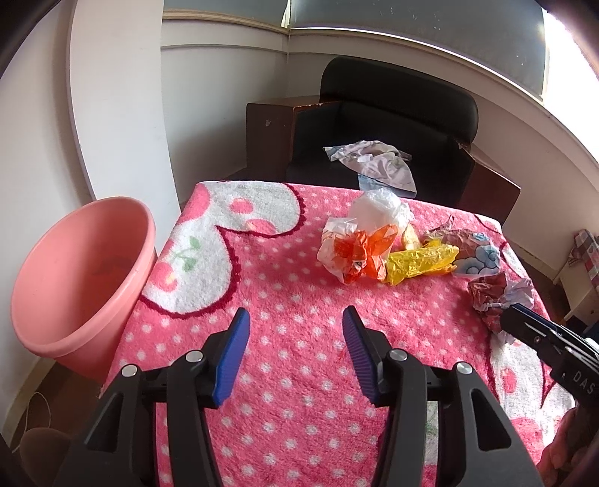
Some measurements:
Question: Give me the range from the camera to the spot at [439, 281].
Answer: 22 cm

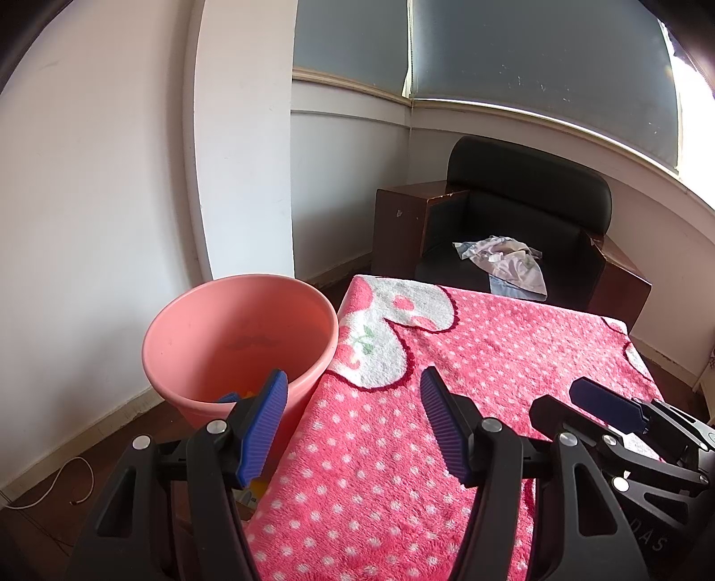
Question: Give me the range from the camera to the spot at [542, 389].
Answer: 25 cm

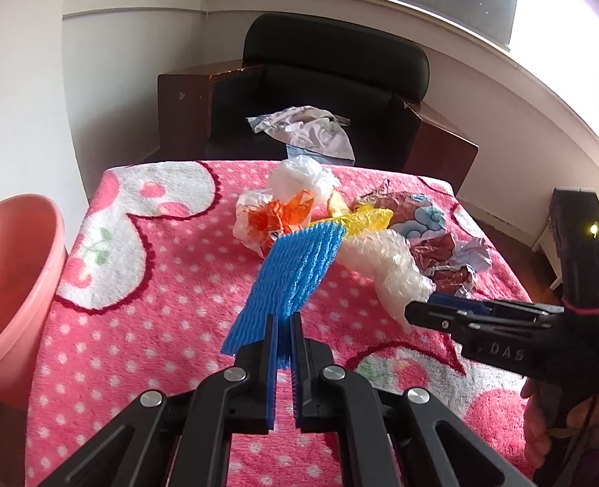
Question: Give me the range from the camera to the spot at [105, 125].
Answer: 80 cm

